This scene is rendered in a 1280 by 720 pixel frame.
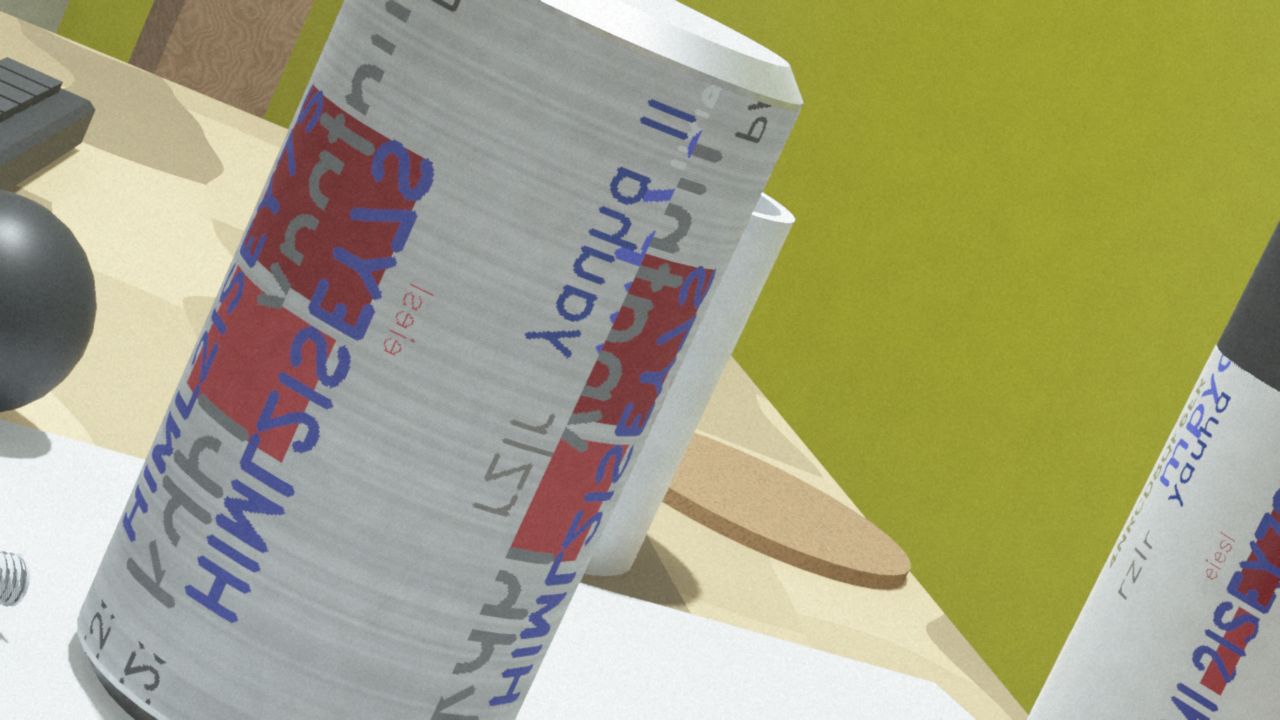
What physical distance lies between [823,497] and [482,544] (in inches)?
14.27

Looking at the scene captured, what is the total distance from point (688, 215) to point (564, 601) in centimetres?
6.3

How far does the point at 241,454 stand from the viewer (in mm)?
395

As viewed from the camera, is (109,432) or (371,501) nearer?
(371,501)

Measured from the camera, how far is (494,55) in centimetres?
37.9

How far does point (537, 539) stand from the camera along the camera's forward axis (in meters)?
0.400

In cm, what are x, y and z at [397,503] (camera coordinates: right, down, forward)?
(-3.3, 2.0, 39.0)

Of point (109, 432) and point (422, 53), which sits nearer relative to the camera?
point (422, 53)

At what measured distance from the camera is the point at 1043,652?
3487 millimetres

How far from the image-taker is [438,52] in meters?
0.383

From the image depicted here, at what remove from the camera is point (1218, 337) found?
3.399 m

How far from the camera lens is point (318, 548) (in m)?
0.391

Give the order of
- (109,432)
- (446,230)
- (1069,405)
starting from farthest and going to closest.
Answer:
(1069,405) → (109,432) → (446,230)

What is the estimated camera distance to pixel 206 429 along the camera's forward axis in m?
0.400

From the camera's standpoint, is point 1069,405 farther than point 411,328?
Yes

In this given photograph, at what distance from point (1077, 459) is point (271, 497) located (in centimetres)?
315.6

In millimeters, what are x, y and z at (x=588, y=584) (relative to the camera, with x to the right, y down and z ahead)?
(-11, 46, 584)

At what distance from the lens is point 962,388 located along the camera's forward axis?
360.1 centimetres

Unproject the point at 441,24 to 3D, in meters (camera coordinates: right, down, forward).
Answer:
(-0.027, -0.045, 0.382)

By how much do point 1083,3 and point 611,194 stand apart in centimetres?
325.7

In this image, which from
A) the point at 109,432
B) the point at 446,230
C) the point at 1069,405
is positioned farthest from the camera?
the point at 1069,405

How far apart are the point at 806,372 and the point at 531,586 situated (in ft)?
10.991
